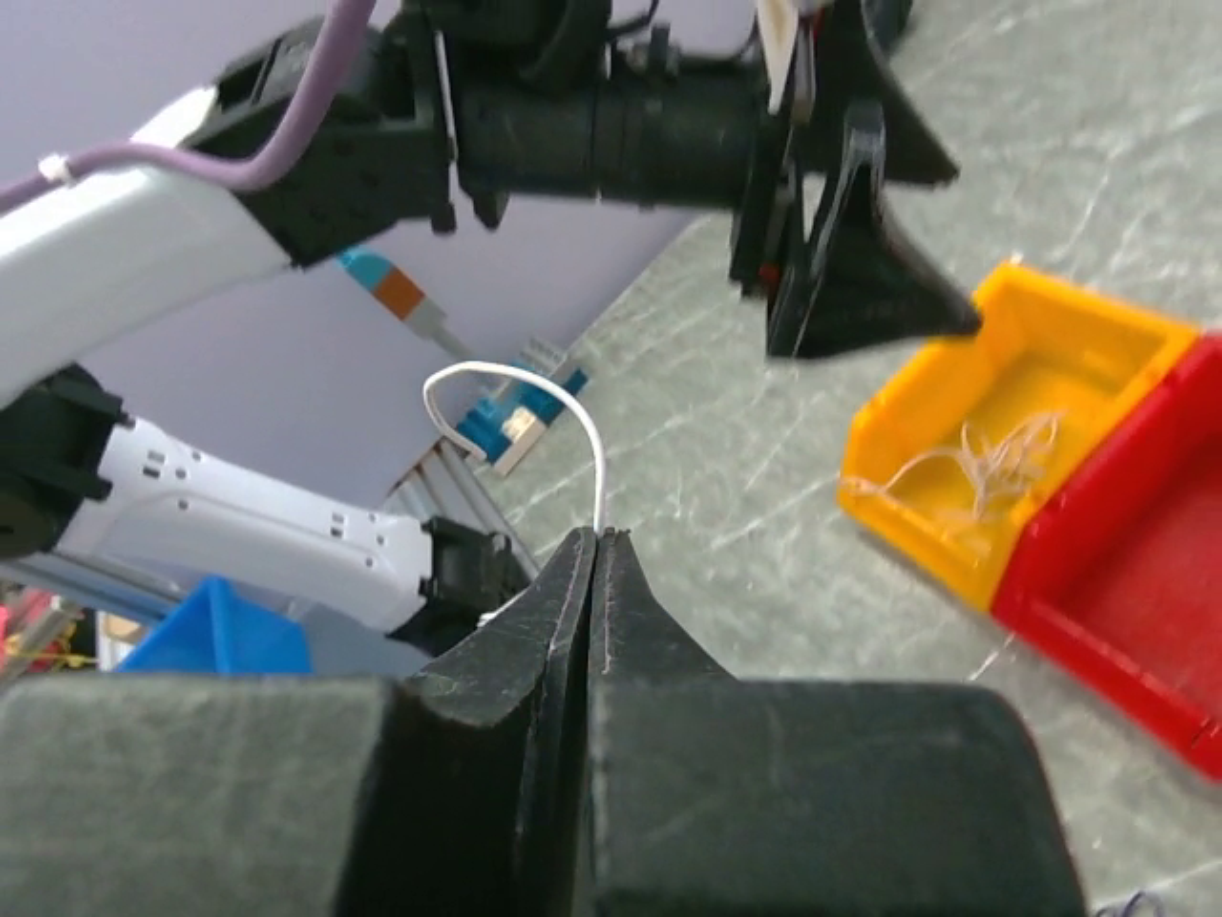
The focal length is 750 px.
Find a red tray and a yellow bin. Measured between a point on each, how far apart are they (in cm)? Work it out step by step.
Red tray: at (1114, 574), depth ~ 41.6 cm
Yellow bin: at (1003, 409), depth ~ 50.0 cm
Offset in the image plane ~ 9.9 cm
Depth offset = 50.0 - 41.6 = 8.4 cm
Total distance = sqrt(offset in the image plane**2 + depth offset**2) = sqrt(9.9**2 + 8.4**2) = 13.0 cm
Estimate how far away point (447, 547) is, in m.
0.521
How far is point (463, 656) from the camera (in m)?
0.084
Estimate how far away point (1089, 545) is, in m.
0.408
